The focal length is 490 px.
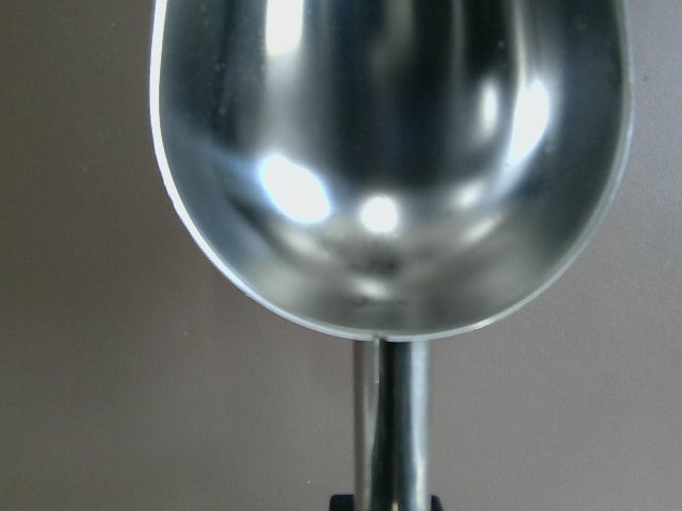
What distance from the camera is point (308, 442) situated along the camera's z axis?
0.670ft

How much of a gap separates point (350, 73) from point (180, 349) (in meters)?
0.122

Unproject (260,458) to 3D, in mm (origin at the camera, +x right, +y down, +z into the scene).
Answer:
(-34, 85, 204)

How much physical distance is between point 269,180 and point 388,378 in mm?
64

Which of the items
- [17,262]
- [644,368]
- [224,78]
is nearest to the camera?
[224,78]

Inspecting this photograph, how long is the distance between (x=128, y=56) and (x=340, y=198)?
9.6cm

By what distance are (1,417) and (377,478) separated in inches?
6.40

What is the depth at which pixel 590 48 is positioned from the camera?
0.477 ft

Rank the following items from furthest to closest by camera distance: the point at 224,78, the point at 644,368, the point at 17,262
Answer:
the point at 644,368
the point at 17,262
the point at 224,78

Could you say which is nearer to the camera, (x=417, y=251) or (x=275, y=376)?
(x=417, y=251)

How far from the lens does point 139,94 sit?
17.5 cm

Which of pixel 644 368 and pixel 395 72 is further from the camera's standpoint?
pixel 644 368

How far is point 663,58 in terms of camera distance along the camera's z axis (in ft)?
0.617

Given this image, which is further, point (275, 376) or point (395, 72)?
point (275, 376)

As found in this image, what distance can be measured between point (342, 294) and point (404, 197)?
3.5cm

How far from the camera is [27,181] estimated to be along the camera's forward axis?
177 mm

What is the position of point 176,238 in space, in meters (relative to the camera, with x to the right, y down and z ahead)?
(-0.062, -0.006, 0.185)

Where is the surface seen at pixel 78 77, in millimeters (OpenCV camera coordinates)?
(-92, -62, 172)

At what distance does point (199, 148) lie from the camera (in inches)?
5.13

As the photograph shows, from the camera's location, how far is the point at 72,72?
17.2 centimetres

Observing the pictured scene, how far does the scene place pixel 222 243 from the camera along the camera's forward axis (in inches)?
5.09

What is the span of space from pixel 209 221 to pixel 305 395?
0.100 m

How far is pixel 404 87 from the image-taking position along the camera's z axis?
0.473 ft
